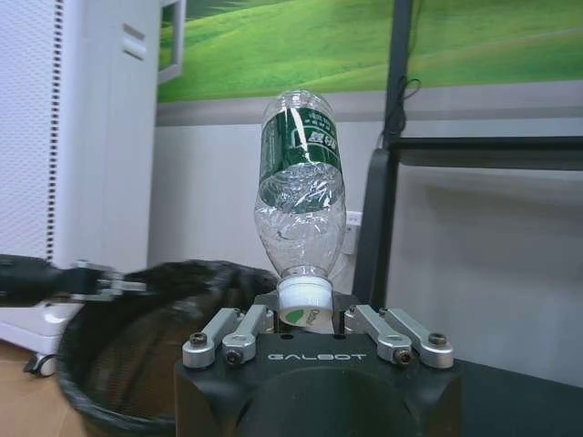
Question: Which is closer to the camera if you compare the spot at <168, 14> and the spot at <70, 67>?
Answer: The spot at <70, 67>

Question: Which is closer to the camera if you compare the spot at <429, 310> and the spot at <54, 422>?
Answer: The spot at <54, 422>

Question: Which is closer to the camera if you compare the spot at <242, 199> and the spot at <533, 124>?
Answer: The spot at <533, 124>

